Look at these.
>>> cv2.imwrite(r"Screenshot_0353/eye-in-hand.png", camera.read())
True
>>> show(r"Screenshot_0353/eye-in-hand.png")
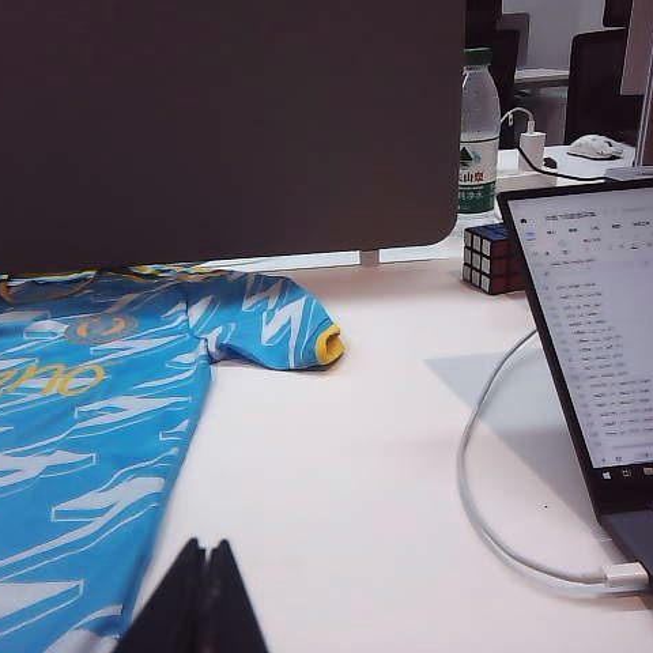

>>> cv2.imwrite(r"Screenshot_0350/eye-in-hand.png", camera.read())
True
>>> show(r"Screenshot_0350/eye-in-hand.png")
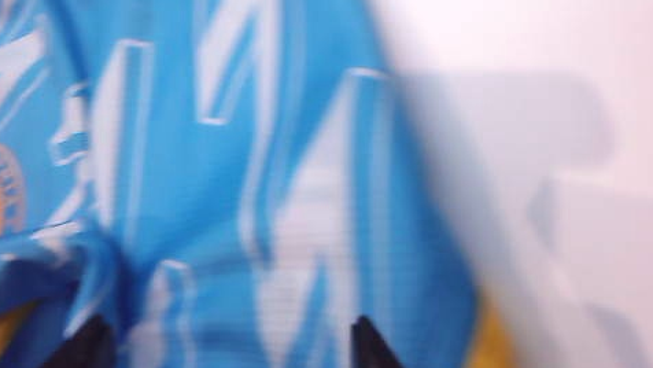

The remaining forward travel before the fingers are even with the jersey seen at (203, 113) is 13 centimeters.
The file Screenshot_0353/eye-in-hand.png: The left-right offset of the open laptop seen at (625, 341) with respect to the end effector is 21 centimeters right.
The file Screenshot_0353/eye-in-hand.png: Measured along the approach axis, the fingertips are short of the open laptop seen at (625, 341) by 25 centimeters.
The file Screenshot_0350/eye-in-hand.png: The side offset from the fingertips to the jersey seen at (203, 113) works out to 3 centimeters left.
